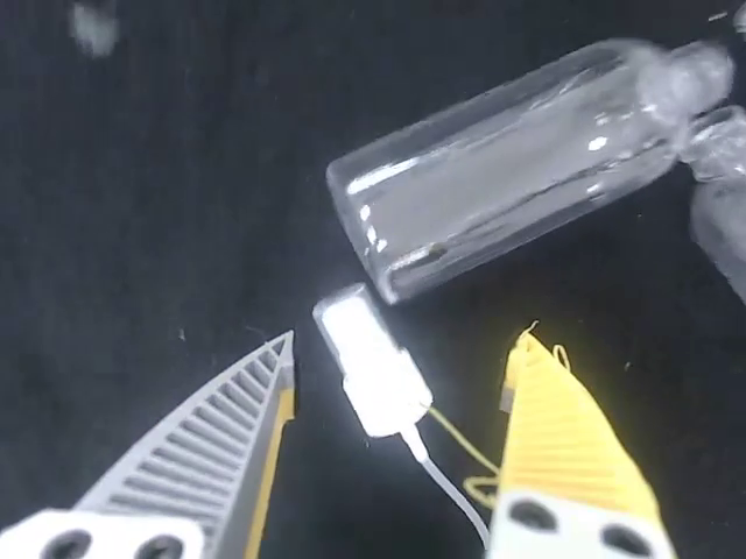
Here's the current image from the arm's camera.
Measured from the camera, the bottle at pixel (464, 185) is 130 millimetres away.
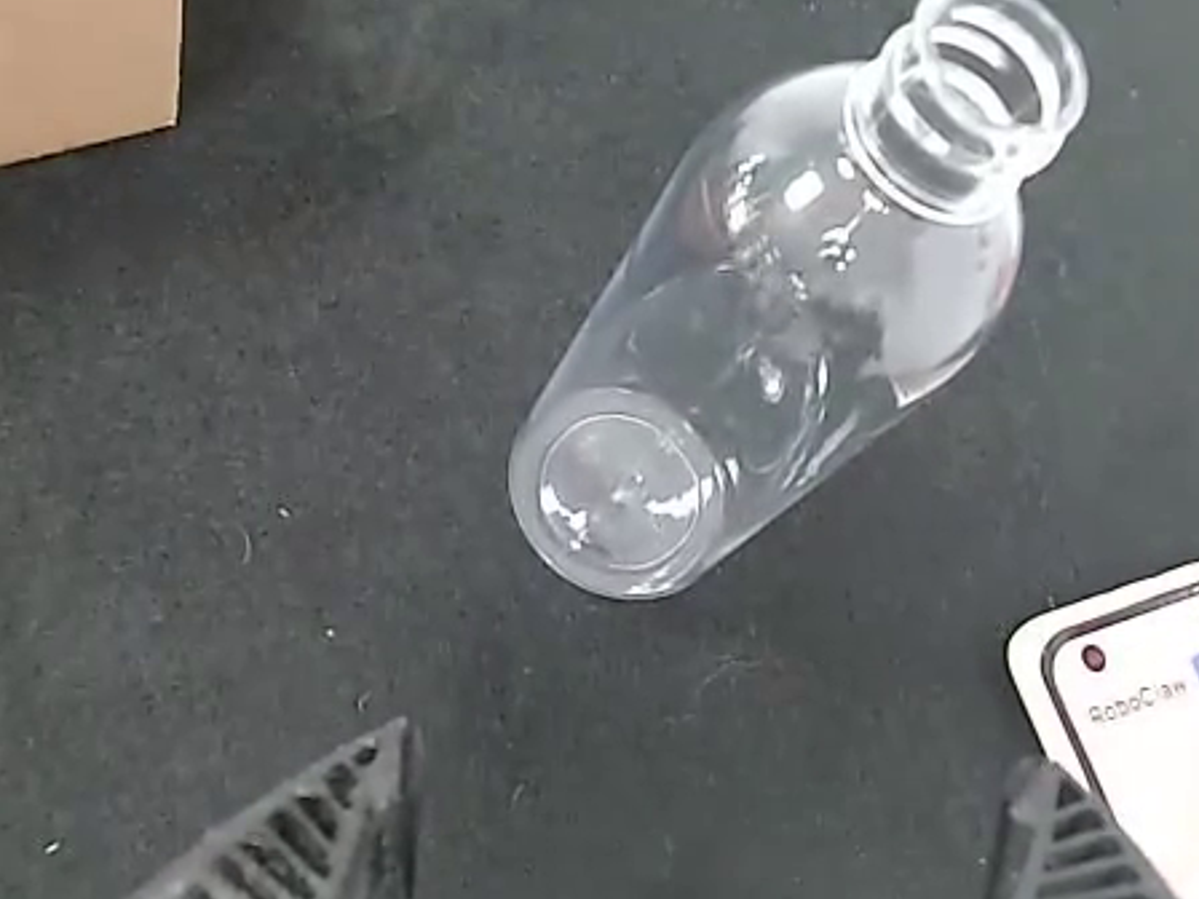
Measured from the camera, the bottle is 125 millimetres away.
